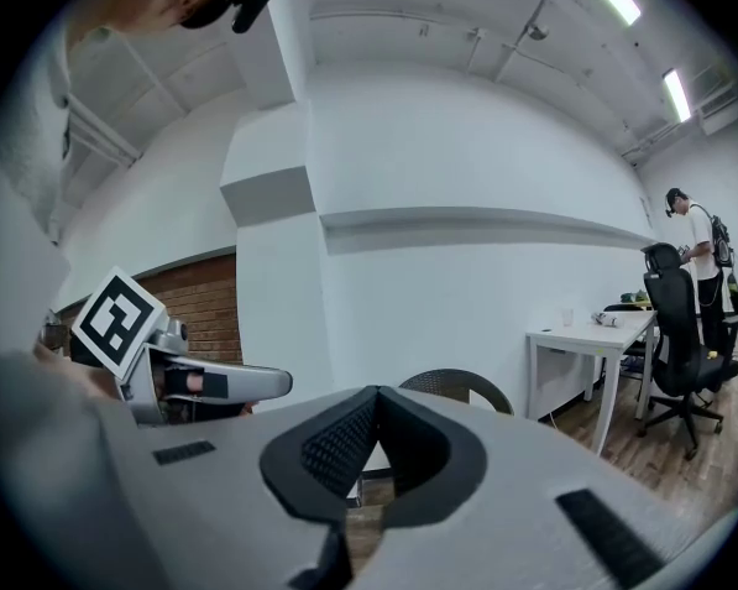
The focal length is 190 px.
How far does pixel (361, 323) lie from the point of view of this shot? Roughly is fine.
Approximately 96 cm

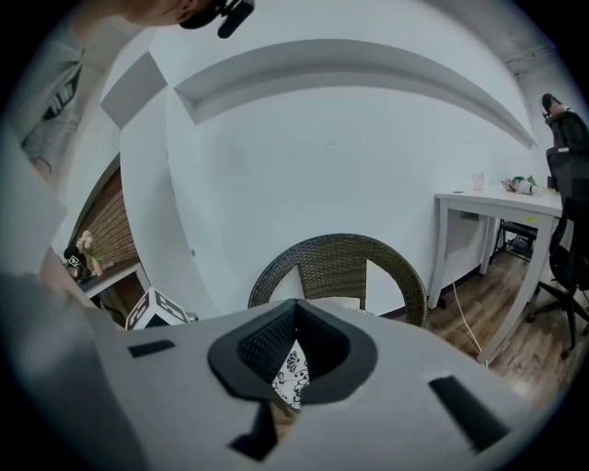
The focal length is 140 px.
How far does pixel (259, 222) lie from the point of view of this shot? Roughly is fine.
Approximately 60 cm

